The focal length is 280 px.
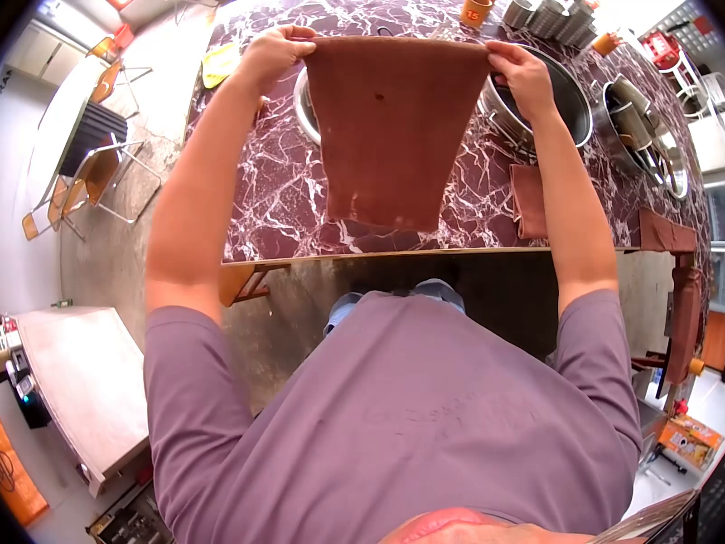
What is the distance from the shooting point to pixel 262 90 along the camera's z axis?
261 mm

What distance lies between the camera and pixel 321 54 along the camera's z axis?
297 millimetres

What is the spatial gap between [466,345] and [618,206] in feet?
2.721

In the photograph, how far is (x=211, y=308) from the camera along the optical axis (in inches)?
10.02

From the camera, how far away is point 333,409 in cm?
24.0

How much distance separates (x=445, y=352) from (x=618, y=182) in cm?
92.8

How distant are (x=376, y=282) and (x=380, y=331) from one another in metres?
1.036

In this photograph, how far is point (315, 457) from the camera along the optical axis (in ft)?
0.618

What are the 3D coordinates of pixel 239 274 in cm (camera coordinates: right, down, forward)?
(-46.9, 0.8, 98.5)

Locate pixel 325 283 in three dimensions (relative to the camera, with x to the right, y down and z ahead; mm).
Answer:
(-190, 58, 1441)

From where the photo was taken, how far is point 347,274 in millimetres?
1440

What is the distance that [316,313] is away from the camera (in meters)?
1.452

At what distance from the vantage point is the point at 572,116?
55.5 cm

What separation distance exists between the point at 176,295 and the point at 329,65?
0.359 metres

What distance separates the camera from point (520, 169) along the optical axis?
604mm

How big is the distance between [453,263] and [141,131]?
8.153ft

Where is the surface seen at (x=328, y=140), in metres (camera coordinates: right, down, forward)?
(-0.065, -0.244, 0.474)
